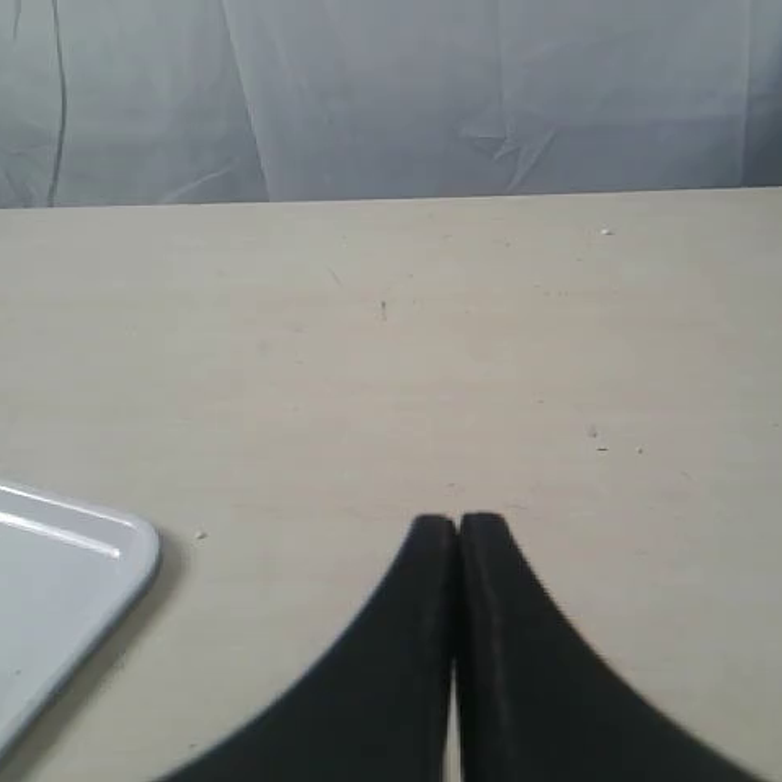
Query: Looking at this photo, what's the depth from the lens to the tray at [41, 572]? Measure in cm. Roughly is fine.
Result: 35 cm
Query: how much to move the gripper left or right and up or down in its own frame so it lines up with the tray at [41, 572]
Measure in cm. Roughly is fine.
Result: left by 18 cm and down by 14 cm
